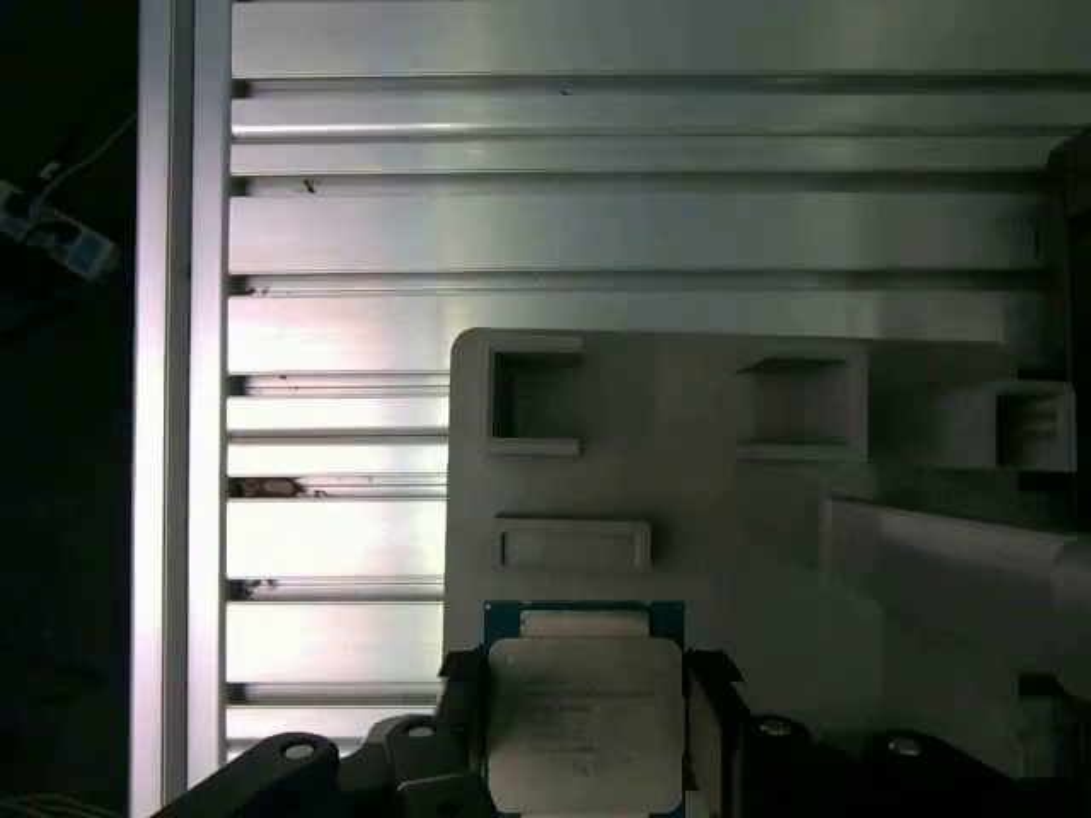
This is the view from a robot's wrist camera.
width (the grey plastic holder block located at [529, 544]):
0.7 inches
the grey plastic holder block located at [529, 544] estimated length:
2.2 inches
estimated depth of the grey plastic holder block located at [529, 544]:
9.5 inches
